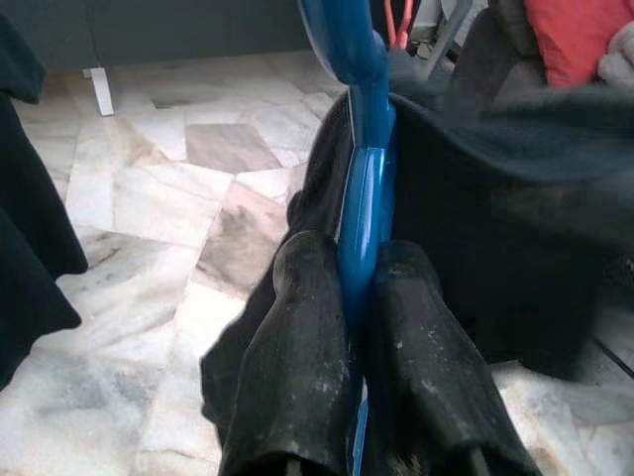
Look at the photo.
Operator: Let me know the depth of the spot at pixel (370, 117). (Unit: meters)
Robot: 0.084 meters.
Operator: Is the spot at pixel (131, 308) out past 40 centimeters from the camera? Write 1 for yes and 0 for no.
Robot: 1
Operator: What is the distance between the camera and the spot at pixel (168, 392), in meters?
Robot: 0.798 meters.
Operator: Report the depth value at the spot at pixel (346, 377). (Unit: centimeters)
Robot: 6.0 centimeters.
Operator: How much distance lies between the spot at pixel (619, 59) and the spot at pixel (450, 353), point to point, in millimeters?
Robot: 1356 millimeters.
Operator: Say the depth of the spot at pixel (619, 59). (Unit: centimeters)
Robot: 104.9 centimeters.
